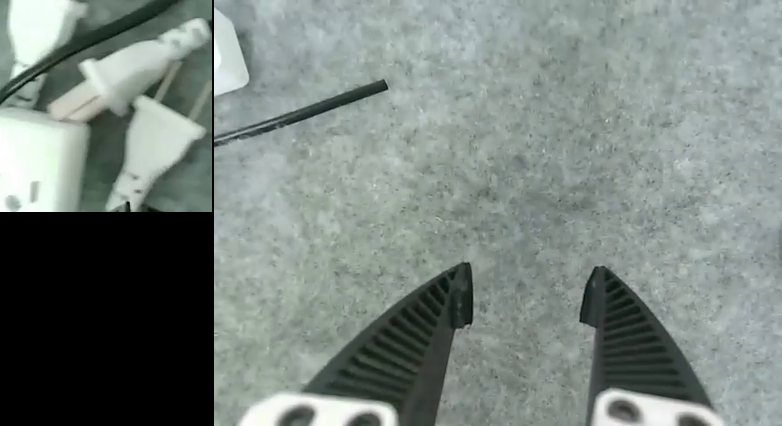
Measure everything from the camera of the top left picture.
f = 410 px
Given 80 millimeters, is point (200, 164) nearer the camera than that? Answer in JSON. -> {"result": false}
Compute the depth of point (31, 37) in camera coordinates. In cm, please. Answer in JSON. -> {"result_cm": 15}
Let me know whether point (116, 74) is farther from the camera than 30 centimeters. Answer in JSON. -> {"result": false}
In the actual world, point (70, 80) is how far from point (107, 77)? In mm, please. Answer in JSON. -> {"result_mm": 24}
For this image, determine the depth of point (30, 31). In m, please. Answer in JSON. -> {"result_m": 0.15}
